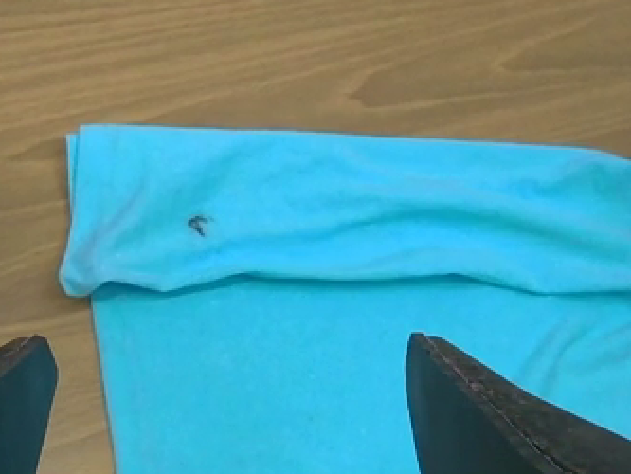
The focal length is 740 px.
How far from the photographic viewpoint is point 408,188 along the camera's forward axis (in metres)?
0.41

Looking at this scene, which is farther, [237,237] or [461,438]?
[237,237]

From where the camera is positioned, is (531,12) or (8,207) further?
(531,12)

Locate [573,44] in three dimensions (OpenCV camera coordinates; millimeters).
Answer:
(167, -125, 501)

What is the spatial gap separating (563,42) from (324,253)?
238mm

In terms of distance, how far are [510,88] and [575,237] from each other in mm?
103

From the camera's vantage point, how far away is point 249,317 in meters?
0.35

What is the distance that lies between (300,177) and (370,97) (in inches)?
2.99

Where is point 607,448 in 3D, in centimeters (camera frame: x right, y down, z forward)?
(3.4, 2.5, 8.9)

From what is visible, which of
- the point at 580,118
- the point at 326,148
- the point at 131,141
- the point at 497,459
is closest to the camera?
the point at 497,459

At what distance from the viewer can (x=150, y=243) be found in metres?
0.35

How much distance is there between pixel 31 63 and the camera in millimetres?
381

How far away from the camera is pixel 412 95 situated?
0.44m

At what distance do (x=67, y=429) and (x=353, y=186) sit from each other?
0.620ft

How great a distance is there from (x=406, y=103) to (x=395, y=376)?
165 mm

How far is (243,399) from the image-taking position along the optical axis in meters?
0.34

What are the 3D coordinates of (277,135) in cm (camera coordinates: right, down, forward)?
(-2.1, -5.4, 39.7)

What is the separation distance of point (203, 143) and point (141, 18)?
0.09m

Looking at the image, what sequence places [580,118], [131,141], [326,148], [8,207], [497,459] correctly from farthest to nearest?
1. [580,118]
2. [326,148]
3. [131,141]
4. [8,207]
5. [497,459]

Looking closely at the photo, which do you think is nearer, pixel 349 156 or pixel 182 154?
pixel 182 154

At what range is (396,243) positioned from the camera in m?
0.39

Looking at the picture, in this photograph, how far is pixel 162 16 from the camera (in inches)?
16.45

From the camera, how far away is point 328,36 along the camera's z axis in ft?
1.46
